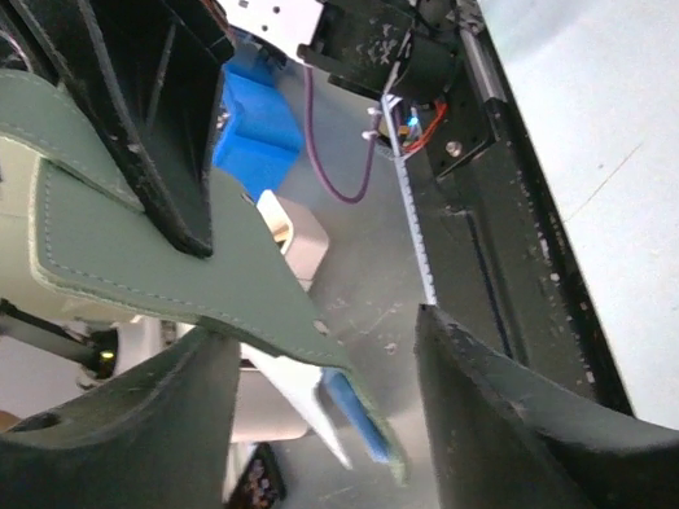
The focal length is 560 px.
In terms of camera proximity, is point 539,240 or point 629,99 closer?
point 629,99

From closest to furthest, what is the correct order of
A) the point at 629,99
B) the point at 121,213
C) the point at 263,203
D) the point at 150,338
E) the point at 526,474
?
1. the point at 526,474
2. the point at 121,213
3. the point at 629,99
4. the point at 263,203
5. the point at 150,338

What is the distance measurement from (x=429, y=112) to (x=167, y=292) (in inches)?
18.05

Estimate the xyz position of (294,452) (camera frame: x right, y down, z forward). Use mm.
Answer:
(-54, 236, 666)

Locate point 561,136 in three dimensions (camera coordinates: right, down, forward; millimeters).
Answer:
(174, -93, 437)

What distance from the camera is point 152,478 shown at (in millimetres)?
69

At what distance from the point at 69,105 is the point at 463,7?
1.637ft

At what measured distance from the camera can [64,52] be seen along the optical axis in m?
0.14

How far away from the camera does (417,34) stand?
50.2 cm

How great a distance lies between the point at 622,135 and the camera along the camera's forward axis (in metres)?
0.40

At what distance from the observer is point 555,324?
41.8 cm

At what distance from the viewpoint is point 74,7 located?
13.9 cm

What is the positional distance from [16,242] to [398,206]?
1.47 meters

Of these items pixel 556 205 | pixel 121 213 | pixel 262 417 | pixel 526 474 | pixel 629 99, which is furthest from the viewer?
pixel 262 417

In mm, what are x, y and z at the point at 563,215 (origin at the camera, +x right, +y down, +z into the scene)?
(170, -30, 426)

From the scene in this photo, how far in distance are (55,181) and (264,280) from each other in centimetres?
6.5

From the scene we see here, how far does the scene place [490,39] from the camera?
534 millimetres

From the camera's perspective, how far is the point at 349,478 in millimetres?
578

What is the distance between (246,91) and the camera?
754mm

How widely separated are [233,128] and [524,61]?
358mm

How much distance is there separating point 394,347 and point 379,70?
0.26 metres

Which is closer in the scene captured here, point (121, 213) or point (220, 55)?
point (121, 213)

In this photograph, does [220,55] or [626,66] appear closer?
[220,55]
